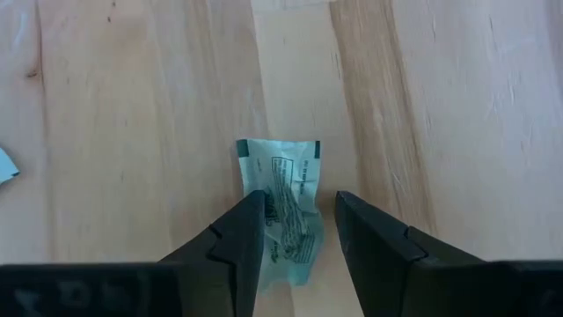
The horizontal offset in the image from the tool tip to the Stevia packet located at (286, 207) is 0.008 meters left.
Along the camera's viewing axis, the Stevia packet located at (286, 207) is 0.101 meters out.
